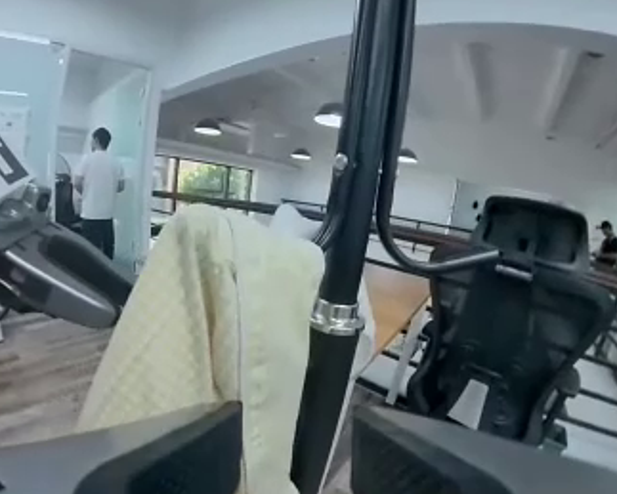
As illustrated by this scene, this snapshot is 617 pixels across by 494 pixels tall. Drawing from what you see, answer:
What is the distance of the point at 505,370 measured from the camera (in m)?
0.696

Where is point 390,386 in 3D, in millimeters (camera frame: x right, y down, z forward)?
(493, 816, 1554)

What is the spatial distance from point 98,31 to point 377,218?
339.5cm

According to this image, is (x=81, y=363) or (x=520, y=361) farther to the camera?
(x=81, y=363)

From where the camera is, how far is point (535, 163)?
203.47 inches

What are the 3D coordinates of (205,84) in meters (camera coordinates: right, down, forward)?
(-1.003, -1.630, 2.590)

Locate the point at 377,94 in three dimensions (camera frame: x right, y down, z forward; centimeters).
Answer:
(5.1, -11.4, 20.1)

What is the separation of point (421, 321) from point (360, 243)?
135.1cm

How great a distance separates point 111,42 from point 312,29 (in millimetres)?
2068

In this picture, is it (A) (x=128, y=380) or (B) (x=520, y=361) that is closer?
(A) (x=128, y=380)

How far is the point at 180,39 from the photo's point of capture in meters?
2.536

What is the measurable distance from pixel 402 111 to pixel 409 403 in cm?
104.1

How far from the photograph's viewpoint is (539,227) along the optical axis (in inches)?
25.22

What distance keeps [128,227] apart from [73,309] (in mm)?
3418

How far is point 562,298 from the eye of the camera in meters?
0.566

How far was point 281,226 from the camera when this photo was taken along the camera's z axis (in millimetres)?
327

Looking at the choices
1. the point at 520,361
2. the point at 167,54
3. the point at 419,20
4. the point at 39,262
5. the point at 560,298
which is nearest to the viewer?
the point at 39,262

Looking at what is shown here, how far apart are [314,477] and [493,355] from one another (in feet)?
2.347

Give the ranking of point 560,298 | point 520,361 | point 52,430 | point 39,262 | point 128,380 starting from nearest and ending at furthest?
point 128,380 < point 39,262 < point 560,298 < point 520,361 < point 52,430

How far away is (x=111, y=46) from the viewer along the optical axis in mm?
2193

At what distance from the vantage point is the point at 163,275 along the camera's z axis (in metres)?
0.123

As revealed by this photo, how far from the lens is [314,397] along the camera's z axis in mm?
236

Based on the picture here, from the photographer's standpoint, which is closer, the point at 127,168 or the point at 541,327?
the point at 541,327
